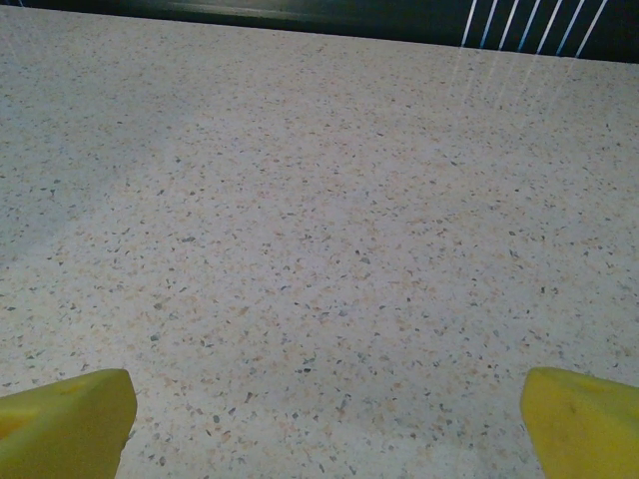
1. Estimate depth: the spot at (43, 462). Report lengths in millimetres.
66 mm.
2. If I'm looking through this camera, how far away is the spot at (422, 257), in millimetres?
218 mm.
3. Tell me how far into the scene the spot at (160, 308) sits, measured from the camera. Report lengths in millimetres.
196 mm.
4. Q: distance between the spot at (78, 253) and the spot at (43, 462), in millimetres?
178 mm.
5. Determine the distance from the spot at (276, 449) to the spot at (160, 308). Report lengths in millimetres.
90 mm.
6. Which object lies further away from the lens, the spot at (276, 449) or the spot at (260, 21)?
The spot at (260, 21).
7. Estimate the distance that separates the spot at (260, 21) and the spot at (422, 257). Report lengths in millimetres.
339 mm.
